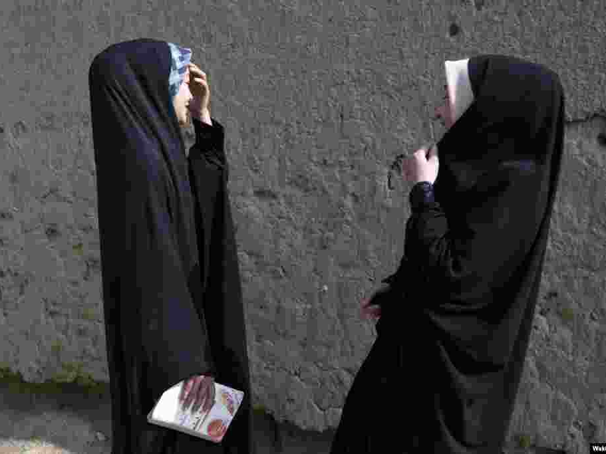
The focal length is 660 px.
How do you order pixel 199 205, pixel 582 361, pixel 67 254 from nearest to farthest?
1. pixel 199 205
2. pixel 582 361
3. pixel 67 254

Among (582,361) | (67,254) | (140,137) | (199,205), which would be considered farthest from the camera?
(67,254)

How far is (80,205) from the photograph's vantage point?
3.24m

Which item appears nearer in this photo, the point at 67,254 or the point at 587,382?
the point at 587,382

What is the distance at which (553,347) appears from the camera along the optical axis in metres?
2.55

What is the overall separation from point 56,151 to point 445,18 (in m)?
1.93

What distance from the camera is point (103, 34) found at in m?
3.05

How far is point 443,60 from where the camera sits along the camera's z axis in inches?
101

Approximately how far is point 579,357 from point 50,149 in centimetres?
257

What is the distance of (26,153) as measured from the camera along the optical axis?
3.29 m

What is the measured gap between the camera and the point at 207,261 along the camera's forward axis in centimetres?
202

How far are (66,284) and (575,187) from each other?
2435mm

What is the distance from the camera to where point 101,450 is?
333 centimetres

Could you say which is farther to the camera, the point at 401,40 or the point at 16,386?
the point at 16,386

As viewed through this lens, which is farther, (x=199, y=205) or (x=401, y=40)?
(x=401, y=40)

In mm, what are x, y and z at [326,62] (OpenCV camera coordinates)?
(99, -682, 2713)

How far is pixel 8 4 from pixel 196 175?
186cm

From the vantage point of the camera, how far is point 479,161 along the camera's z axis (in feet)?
5.24

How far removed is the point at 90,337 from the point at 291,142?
1.48m

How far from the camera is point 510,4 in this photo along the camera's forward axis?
243 centimetres

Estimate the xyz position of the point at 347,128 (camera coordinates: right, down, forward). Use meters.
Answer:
(0.19, -0.41, 2.72)

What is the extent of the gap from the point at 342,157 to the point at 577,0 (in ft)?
3.47

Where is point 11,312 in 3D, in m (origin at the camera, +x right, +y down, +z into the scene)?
(-1.53, 0.45, 3.49)
